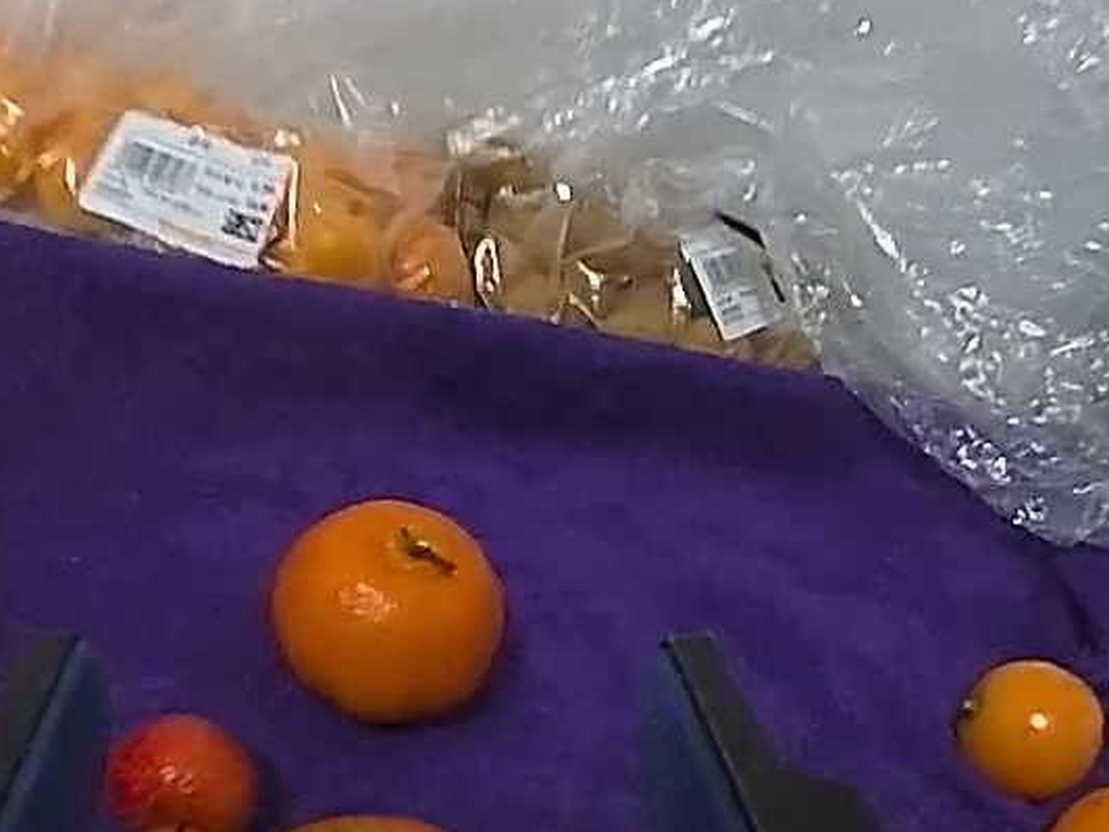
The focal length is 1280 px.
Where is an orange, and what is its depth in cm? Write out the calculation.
Pixel: (385, 598)
Endpoints: (285, 559), (492, 662)
Size in pixels = √((492 - 285)² + (662 - 559)²) = 231 px
Real size ≈ 4.2 cm
Distance from the camera = focal length · real size / size in pixels = 1280 · 4.2 / 231 = 23.3 cm
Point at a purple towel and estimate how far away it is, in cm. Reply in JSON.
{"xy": [38, 429], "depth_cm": 27.7}
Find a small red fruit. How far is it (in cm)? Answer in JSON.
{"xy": [177, 785], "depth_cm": 18.9}
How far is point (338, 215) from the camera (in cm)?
37.7
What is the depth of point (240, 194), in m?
0.378
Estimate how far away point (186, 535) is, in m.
0.269
